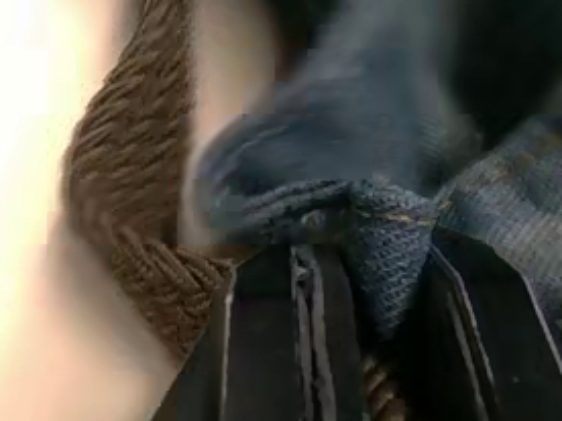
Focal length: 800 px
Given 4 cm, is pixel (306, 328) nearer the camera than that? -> no
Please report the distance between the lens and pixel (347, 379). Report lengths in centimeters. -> ~6.6 cm
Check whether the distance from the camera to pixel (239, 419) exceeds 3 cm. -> yes
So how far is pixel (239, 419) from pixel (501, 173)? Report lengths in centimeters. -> ~5.6 cm
